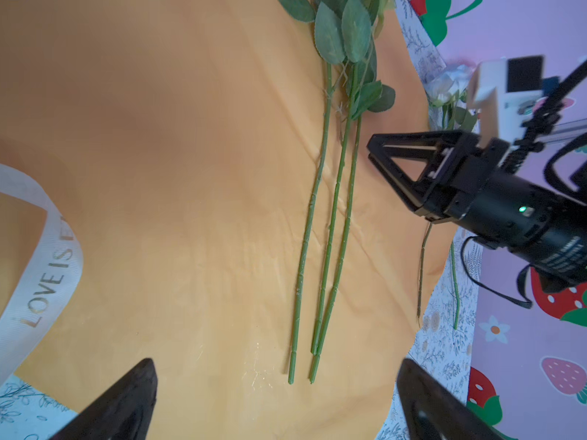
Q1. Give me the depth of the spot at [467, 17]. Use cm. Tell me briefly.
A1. Seen from the camera, the spot at [467, 17] lies at a depth of 45.3 centimeters.

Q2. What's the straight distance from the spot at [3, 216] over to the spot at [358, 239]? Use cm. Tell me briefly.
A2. Straight-line distance, the spot at [3, 216] to the spot at [358, 239]: 32.6 centimeters.

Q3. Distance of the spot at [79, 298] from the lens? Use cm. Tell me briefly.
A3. The camera sees the spot at [79, 298] at a depth of 15.0 centimeters.

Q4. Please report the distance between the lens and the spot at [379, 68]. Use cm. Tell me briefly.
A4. Looking through the camera, the spot at [379, 68] is about 36.1 centimeters away.

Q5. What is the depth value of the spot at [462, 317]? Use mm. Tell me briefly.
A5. In this image, the depth of the spot at [462, 317] is roughly 585 millimeters.

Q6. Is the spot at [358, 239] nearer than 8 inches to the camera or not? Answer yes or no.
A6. No.

